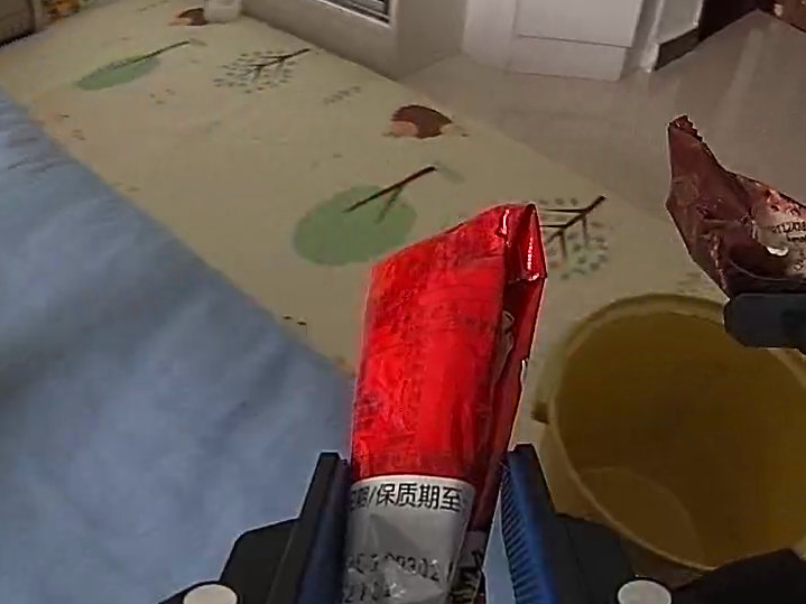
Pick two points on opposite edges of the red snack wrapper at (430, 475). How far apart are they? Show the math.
Physical size ≈ 2.4 cm
Edges: (351, 464), (497, 485)
Apparent size = √((497 − 351)² + (485 − 464)²) = 148 px
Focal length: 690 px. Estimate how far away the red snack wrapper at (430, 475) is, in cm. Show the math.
Distance = focal length × physical size ÷ apparent size = 690 × 2.4 ÷ 148 = 11.2 cm
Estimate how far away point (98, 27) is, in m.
1.552
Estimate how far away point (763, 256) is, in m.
0.191
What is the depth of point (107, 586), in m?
0.161
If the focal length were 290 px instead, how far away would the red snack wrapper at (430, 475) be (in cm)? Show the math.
Distance = focal length × physical size ÷ apparent size = 290 × 2.4 ÷ 148 = 4.7 cm
